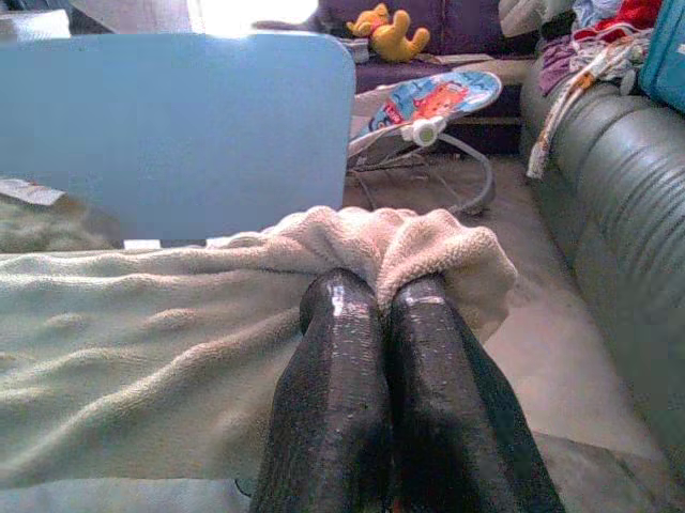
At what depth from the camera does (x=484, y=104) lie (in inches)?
47.30

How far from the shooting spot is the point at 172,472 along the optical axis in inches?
3.66

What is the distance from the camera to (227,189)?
0.44 metres

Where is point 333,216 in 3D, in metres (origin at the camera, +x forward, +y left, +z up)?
(0.110, 0.002, 0.009)

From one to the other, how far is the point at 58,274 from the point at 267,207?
1.020 feet

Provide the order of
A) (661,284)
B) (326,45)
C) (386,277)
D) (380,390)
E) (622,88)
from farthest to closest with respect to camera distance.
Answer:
1. (622,88)
2. (661,284)
3. (326,45)
4. (386,277)
5. (380,390)

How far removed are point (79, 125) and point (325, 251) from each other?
0.41 meters

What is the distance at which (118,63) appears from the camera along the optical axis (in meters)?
0.39

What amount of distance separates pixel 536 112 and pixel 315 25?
934 mm

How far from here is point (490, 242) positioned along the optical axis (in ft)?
0.30

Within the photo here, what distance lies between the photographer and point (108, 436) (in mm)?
94

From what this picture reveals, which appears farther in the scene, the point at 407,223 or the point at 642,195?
the point at 642,195

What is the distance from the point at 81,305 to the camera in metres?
0.13

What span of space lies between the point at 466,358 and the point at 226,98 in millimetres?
391

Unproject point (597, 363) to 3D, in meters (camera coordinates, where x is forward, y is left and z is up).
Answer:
(0.875, -0.515, -0.224)

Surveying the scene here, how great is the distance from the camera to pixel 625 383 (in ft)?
2.75

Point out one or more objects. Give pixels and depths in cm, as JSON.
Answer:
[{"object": "pillow", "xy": [138, 352], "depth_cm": 11.3}]

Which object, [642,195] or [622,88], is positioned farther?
[622,88]
